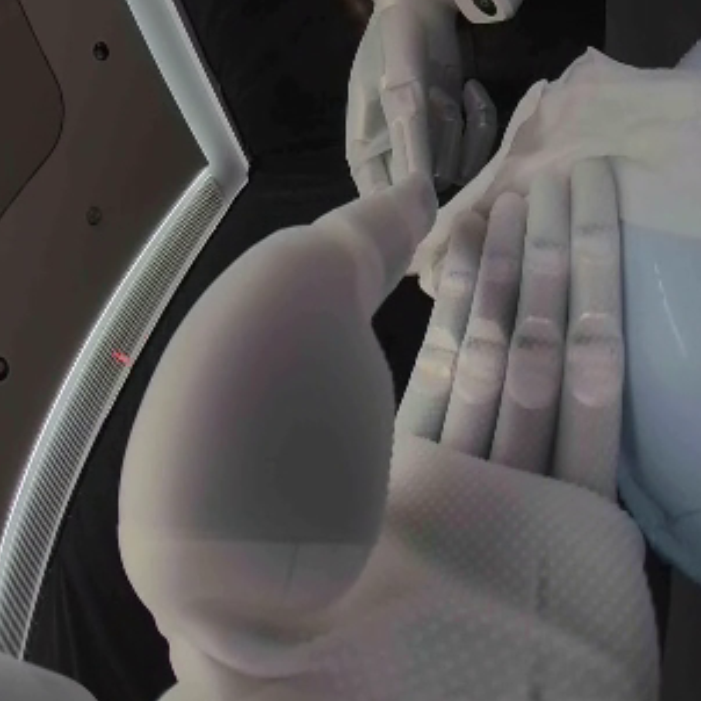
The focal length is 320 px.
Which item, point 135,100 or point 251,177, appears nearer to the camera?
point 135,100

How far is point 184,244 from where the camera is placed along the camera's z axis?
116.8cm

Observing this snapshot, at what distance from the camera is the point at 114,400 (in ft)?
3.285

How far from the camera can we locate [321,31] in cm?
81.5

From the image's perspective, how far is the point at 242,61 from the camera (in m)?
1.004

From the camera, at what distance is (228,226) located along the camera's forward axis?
1.235 m

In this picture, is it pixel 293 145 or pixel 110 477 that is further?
pixel 293 145

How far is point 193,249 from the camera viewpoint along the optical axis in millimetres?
1204

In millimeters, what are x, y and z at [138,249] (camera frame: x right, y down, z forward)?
(-832, -285, 1046)

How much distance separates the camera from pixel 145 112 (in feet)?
3.053

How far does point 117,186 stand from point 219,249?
0.452 m

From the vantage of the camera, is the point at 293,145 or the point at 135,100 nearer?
the point at 135,100

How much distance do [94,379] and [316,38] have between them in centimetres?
123.5

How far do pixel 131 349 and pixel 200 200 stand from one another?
57.0 cm

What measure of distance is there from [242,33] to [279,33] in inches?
6.89

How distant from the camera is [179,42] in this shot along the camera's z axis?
928 millimetres

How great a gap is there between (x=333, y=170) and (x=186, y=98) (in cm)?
68.9

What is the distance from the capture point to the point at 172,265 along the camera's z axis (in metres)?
1.140

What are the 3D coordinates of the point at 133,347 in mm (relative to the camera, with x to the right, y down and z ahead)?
(-821, 14, 1045)

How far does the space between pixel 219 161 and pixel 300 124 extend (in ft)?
1.361

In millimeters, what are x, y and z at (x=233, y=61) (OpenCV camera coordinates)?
(-504, -925, 1015)
